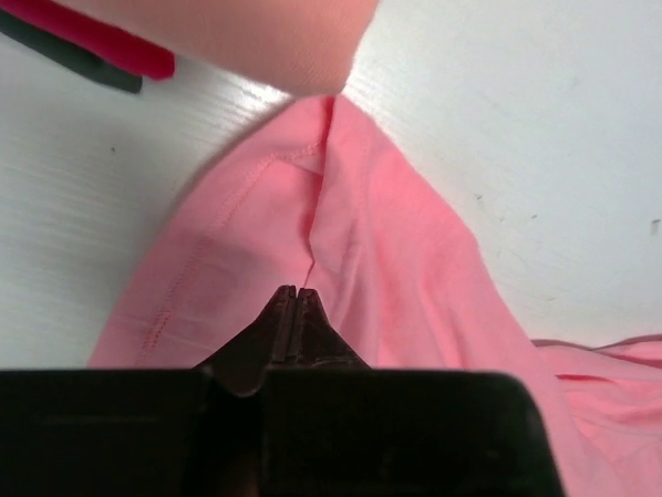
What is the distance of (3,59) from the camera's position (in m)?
0.138

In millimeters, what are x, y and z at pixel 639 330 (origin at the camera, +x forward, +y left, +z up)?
(283, -197, -52)

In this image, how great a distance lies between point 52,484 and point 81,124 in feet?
0.502

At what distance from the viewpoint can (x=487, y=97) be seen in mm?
197

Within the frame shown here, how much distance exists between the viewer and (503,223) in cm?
22.2

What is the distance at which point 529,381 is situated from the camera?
246mm

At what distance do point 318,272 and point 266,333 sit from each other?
90 millimetres

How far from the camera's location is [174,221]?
171mm

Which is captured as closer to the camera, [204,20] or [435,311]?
[204,20]

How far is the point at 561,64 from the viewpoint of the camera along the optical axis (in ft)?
0.667

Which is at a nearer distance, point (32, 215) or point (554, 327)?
point (32, 215)

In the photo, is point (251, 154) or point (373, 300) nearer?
point (251, 154)

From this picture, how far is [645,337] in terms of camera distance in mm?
287

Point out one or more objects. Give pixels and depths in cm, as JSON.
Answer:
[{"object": "pink cloth", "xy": [389, 257], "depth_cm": 19.5}, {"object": "folded peach shirt", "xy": [246, 24], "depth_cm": 7.0}]

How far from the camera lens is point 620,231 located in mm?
249

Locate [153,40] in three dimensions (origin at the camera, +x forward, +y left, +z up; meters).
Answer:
(0.072, 0.030, 0.035)

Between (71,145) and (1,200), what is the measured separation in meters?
0.032

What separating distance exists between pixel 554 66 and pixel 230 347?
196mm
